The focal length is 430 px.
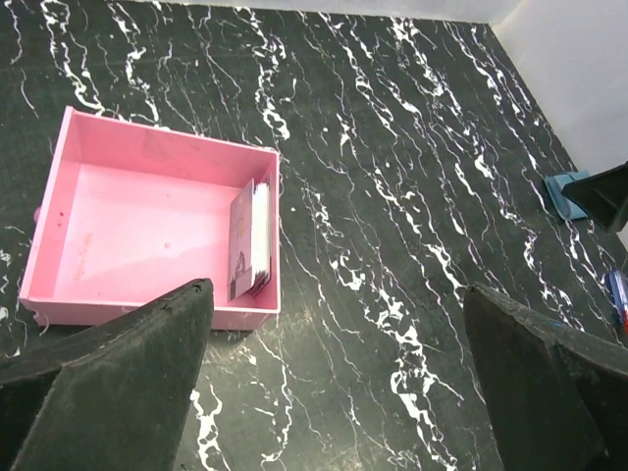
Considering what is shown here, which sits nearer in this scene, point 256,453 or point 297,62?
point 256,453

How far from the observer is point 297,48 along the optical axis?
56.2cm

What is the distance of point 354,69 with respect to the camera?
1.940ft

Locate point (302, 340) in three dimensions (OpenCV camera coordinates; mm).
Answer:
(-10, 99, 403)

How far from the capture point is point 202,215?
40.9 centimetres

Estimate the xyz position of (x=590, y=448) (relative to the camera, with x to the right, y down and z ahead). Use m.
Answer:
(0.050, 0.038, 0.072)

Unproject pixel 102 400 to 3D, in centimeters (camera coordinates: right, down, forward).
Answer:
(-4.1, 3.3, 8.5)

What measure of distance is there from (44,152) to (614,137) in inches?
32.08

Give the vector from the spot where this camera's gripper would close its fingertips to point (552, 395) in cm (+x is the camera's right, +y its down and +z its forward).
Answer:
(4.2, 1.5, -6.4)

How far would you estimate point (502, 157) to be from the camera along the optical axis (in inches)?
25.41

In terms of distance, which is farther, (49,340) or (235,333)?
(235,333)

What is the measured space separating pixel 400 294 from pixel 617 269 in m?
0.43

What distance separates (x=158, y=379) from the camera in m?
0.11

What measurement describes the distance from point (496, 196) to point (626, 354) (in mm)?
563

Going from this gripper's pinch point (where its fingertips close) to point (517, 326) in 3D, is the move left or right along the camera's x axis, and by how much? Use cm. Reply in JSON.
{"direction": "right", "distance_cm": 4.3}

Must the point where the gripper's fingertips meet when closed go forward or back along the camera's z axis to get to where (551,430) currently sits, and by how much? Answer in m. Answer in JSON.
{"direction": "back", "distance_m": 0.064}

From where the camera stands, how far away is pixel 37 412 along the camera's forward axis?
6.8 cm

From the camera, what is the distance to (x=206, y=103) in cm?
47.1

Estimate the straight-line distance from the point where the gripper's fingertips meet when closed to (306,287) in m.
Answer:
0.28

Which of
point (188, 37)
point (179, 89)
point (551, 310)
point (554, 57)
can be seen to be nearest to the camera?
point (179, 89)

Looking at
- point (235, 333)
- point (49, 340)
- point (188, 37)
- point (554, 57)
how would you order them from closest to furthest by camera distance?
point (49, 340) < point (235, 333) < point (188, 37) < point (554, 57)

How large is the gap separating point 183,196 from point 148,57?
173mm

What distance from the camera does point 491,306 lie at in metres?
0.12

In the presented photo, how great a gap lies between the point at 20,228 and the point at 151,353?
31.6 cm

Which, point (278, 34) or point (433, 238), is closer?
point (433, 238)

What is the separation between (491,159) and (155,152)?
0.48 meters

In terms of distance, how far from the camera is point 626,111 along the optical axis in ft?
2.18
